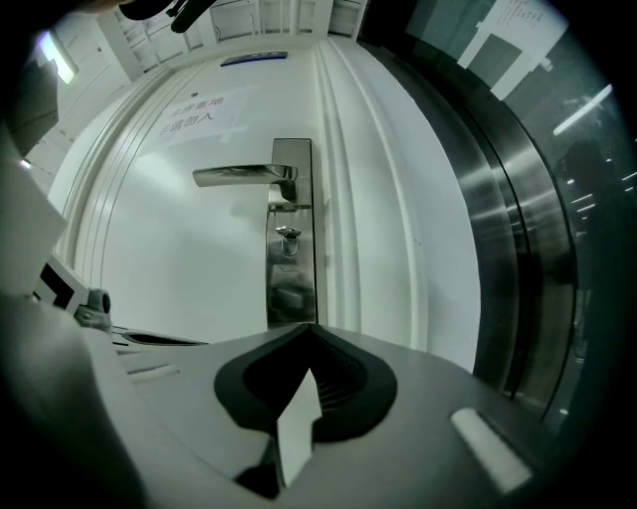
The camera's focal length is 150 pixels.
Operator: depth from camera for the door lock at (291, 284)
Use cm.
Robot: The depth is 19.1 cm.
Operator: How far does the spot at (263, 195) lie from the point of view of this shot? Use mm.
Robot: I'd estimate 221 mm.
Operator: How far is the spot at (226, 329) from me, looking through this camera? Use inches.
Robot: The camera is 7.1 in from the spot at (226, 329).
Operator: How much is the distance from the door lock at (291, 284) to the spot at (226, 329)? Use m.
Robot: About 0.117 m apart.
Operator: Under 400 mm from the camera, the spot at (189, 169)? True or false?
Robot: True
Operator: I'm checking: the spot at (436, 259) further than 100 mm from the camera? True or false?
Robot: True
